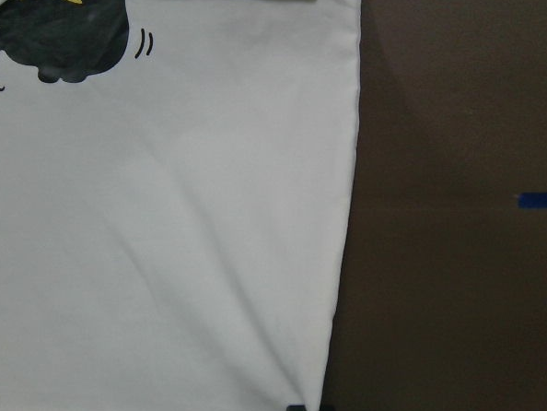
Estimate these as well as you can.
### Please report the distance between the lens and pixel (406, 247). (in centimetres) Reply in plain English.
Relative to the camera, pixel (406, 247) sits at a depth of 30.1 cm.

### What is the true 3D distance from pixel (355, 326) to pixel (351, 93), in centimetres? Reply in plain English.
Pixel (355, 326) and pixel (351, 93) sit about 17.0 cm from each other.

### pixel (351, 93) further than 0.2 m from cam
yes

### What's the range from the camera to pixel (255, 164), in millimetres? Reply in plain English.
The camera is separated from pixel (255, 164) by 322 mm.

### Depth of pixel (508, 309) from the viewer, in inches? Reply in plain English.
From the viewpoint of this photo, pixel (508, 309) is 11.5 in away.

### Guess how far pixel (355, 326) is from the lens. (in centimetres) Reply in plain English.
The depth of pixel (355, 326) is 31.8 cm.

